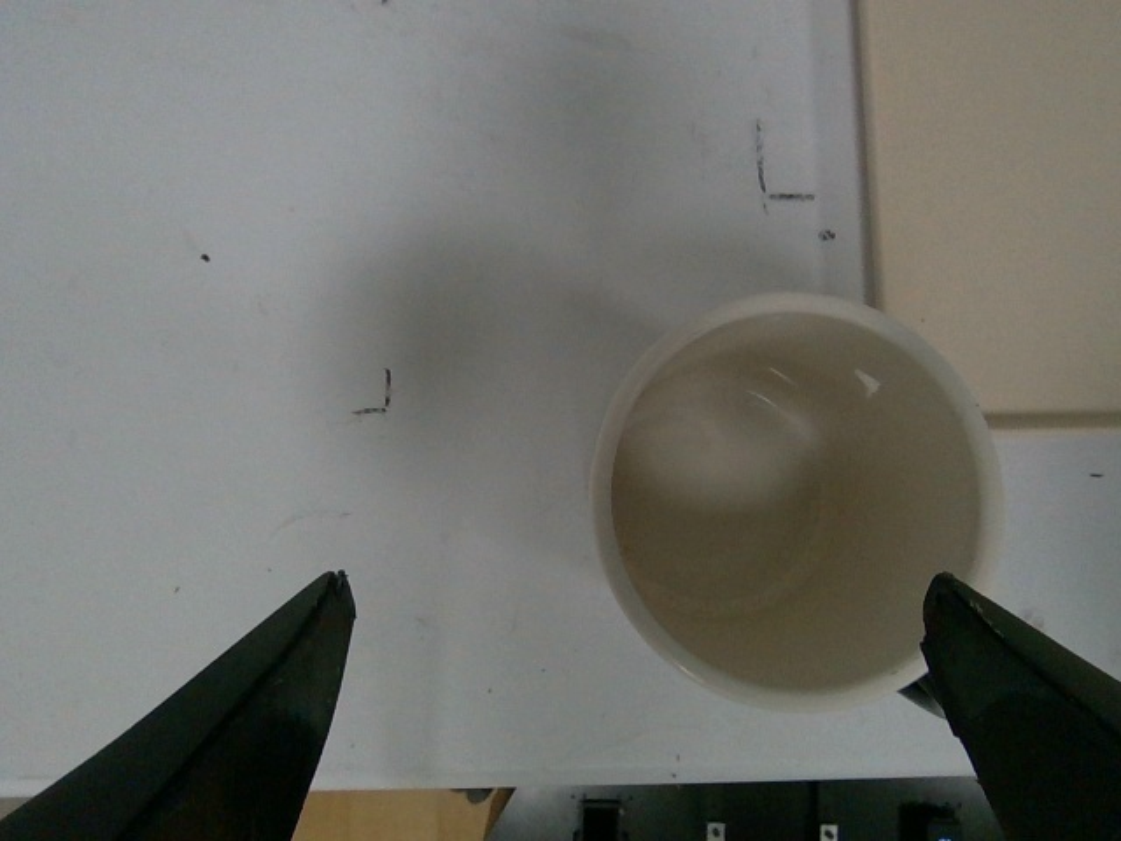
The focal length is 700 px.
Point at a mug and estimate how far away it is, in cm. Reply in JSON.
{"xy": [797, 500], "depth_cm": 23.7}
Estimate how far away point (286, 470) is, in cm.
23.2
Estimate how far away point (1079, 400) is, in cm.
24.5
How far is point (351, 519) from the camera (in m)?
0.232
